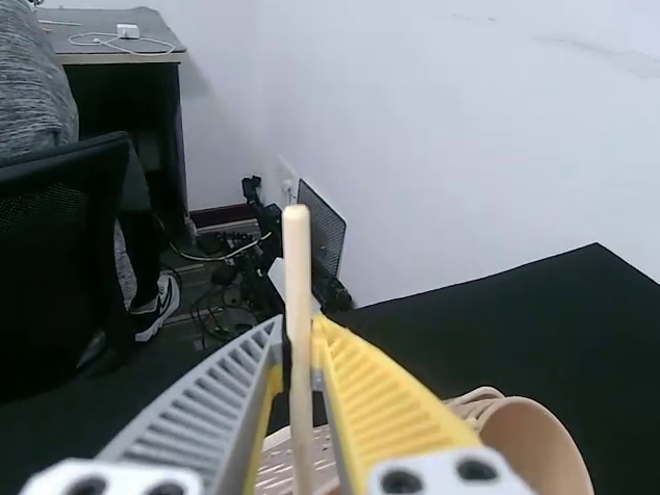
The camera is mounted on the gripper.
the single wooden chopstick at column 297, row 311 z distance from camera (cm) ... 13.3
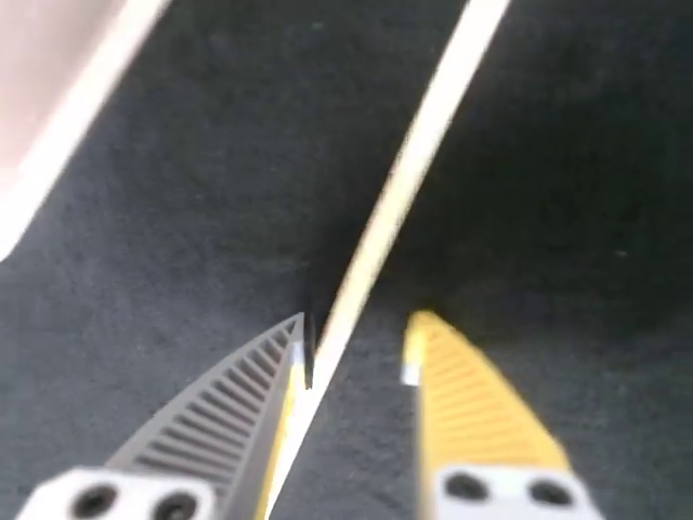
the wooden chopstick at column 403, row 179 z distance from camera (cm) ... 11.5
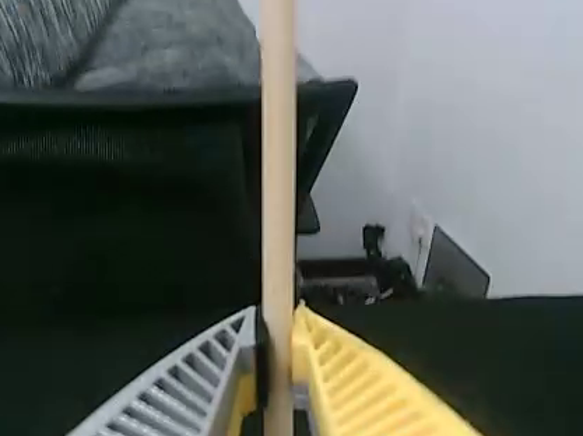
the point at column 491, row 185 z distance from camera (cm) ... 133.4
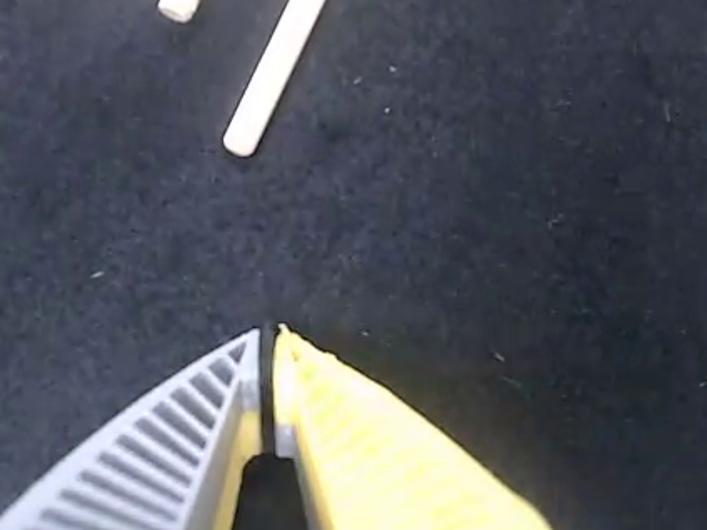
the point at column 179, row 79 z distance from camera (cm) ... 14.5
